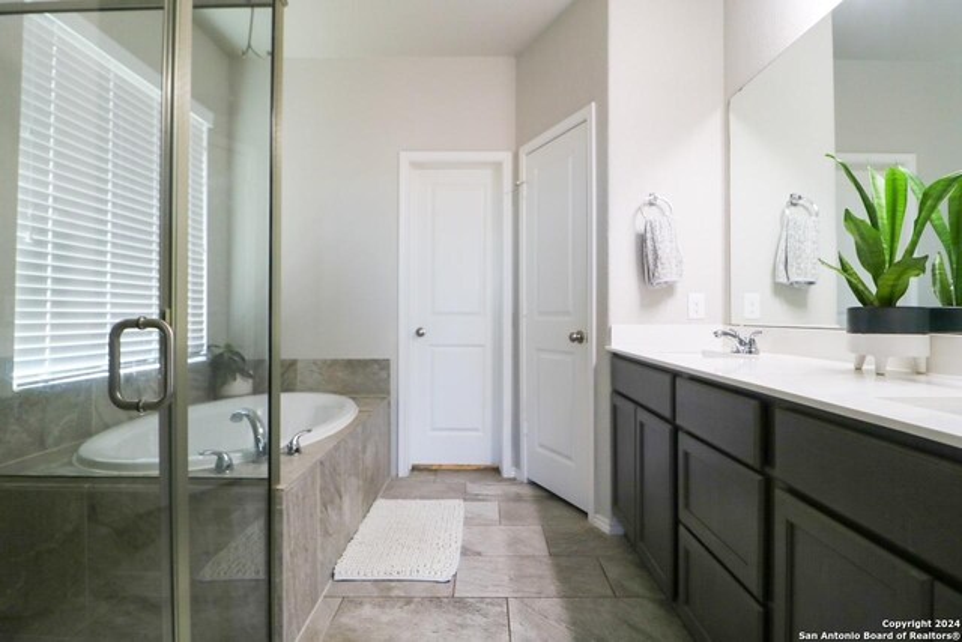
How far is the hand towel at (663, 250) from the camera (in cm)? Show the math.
Opposite edges: (656, 204), (664, 285)
True size ≈ 37.0 cm
Size in pixels = √((664 - 656)² + (285 - 204)²) = 81 px
Focal length ≈ 410 px
Depth = focal length · true size / size in pixels = 410 · 37.0 / 81 = 187.3 cm
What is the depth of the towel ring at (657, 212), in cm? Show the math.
Opposite edges: (634, 216), (674, 216)
True size ≈ 19.1 cm
Size in pixels = 674 - 634 = 40 px
Depth = focal length · true size / size in pixels = 410 · 19.1 / 40 = 195.8 cm
